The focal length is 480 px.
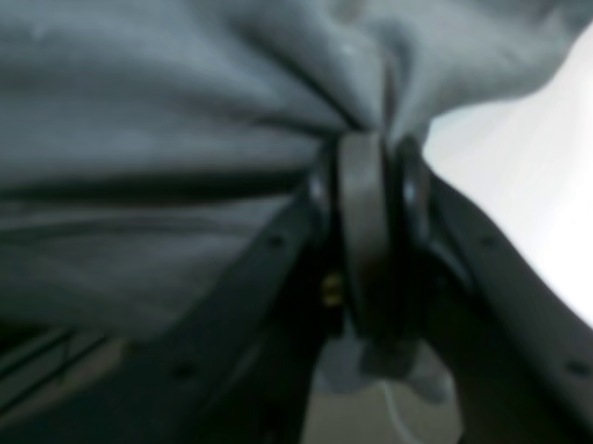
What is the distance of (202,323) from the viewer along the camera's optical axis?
6.9 centimetres

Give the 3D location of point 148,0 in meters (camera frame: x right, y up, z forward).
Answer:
(-0.038, 0.059, 0.135)

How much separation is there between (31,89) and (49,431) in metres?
0.108

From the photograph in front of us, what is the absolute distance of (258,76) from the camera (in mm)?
130

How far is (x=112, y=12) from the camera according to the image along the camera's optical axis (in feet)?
0.443

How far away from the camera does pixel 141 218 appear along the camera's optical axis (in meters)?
0.136

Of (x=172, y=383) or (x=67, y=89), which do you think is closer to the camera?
(x=172, y=383)

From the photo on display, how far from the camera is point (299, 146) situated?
0.423 ft

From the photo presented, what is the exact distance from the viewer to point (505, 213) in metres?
0.151

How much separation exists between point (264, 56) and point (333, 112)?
2.4cm

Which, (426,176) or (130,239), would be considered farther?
(130,239)

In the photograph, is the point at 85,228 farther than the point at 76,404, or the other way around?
the point at 85,228

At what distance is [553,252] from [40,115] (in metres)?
0.156

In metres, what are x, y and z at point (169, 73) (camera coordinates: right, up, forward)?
(-0.032, 0.039, 0.132)

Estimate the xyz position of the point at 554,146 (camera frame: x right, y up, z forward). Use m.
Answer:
(0.086, 0.025, 0.147)

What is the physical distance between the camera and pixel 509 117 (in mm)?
147

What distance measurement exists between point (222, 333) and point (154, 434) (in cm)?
1.7

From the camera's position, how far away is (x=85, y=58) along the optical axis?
0.134 meters

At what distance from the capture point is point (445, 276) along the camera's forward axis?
80 mm

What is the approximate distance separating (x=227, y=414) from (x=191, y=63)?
99mm

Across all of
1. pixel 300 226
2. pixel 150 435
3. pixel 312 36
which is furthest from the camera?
pixel 312 36

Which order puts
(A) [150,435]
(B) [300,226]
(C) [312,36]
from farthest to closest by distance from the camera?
(C) [312,36] > (B) [300,226] > (A) [150,435]

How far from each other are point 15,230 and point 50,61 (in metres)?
0.044
